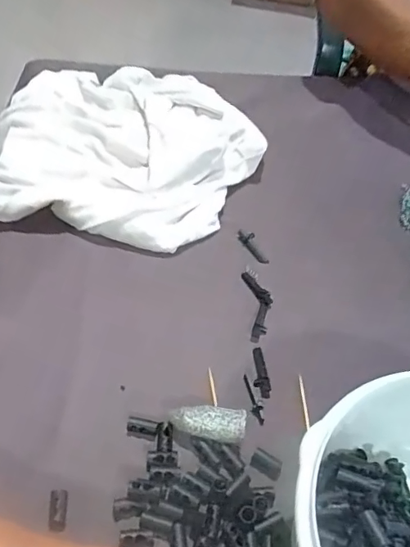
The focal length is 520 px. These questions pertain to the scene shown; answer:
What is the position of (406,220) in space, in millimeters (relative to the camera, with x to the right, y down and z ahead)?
(173, -43, 452)

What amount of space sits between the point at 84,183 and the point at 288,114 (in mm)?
234

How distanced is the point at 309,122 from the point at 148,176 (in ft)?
0.67

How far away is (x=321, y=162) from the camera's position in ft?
1.67

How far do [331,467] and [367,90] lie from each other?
0.44 metres

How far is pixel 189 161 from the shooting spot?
1.445 feet

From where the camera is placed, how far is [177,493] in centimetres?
28.2

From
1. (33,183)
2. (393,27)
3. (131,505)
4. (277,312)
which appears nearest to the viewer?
(131,505)

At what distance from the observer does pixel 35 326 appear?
351 mm

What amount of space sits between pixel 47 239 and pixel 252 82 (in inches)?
11.40

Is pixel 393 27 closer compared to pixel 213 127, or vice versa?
pixel 213 127

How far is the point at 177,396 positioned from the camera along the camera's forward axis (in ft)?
1.09

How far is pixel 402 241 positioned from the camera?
1.434 ft

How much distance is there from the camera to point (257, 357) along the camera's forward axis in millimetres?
354

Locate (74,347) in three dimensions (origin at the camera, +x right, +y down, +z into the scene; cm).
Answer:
(-8.7, 5.1, 34.6)

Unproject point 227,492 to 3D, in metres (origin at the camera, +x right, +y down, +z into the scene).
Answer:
(0.013, 0.125, 0.282)

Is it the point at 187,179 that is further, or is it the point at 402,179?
the point at 402,179

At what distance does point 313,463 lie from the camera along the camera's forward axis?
233 mm

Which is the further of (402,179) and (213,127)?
(402,179)

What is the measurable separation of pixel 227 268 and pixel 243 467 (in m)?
0.16

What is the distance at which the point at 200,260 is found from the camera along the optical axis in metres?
0.41

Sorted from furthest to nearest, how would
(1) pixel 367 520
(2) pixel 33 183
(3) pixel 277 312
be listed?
(2) pixel 33 183 > (3) pixel 277 312 > (1) pixel 367 520

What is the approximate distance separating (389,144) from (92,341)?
36.4 centimetres
